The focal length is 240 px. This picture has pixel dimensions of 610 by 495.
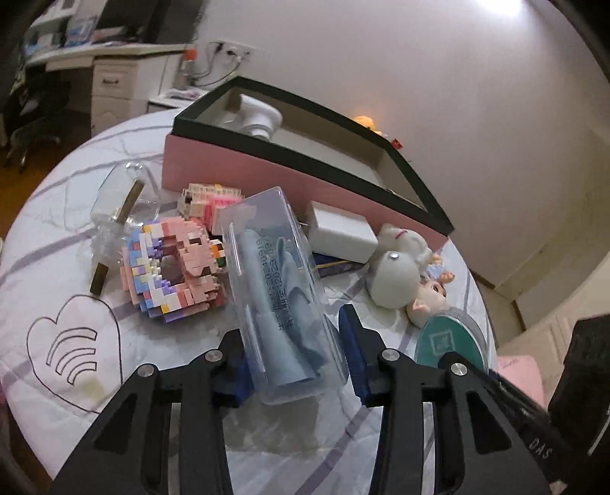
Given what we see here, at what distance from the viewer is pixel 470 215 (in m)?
1.61

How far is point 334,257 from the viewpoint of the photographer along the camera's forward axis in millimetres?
169

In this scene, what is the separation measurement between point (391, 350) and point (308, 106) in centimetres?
35.8

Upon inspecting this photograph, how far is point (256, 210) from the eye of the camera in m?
0.11

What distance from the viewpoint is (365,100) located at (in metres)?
1.14

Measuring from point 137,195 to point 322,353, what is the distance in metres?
0.13

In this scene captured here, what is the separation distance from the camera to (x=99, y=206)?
4.52 inches

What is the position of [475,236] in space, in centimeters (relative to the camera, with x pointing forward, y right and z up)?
(177.2, 167.7, 13.3)

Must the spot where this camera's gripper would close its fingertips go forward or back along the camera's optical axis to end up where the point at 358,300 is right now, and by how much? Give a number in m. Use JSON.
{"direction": "forward", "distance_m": 0.039}

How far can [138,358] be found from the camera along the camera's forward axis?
8.0 centimetres

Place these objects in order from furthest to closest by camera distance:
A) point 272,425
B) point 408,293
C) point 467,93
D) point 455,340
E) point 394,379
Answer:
point 467,93 → point 408,293 → point 455,340 → point 272,425 → point 394,379

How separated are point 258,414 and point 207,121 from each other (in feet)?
0.85

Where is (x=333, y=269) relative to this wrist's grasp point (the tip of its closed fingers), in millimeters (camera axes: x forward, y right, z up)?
(39, 25, 21)

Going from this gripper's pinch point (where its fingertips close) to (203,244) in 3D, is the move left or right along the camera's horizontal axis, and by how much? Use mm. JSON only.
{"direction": "left", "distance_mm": 48}

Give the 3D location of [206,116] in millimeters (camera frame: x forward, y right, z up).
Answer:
(203, -97, 140)

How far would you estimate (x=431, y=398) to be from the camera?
6.1 cm

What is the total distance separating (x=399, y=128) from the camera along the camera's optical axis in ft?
4.04

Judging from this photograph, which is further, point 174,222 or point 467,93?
point 467,93

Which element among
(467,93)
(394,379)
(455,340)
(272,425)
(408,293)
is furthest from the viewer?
(467,93)

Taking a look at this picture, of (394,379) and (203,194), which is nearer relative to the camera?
(394,379)

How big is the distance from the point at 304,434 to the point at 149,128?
11.73 inches

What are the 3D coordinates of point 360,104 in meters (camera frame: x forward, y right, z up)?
(1.152, 0.358, 0.859)

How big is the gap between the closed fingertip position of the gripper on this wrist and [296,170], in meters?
0.09

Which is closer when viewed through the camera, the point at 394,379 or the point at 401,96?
the point at 394,379

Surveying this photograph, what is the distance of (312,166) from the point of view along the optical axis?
15.7cm

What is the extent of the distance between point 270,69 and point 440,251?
51.52 inches

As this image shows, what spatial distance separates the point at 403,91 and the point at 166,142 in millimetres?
1452
